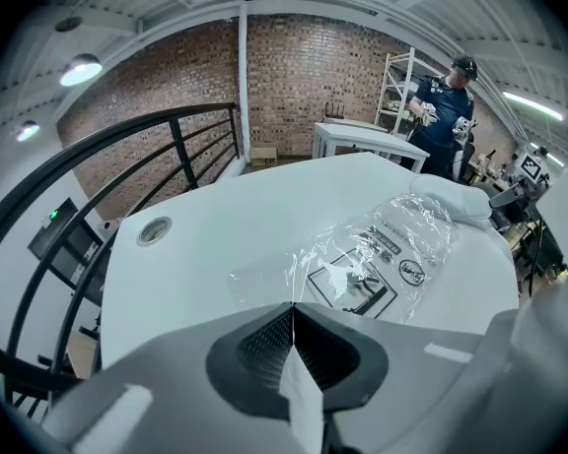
Quick one: point (211, 103) or point (296, 218), which is farther out from the camera?
point (211, 103)
Quick one: point (224, 191) or point (383, 222), which is farther out from the camera?
point (224, 191)
Quick one: point (277, 113) or point (407, 262), which is farther out from the camera?
point (277, 113)
